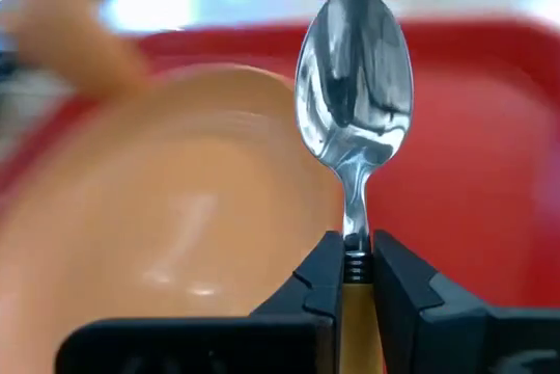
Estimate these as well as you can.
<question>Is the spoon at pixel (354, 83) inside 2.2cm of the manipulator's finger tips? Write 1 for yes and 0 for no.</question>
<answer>0</answer>
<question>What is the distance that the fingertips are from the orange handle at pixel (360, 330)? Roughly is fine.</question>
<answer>3cm.</answer>
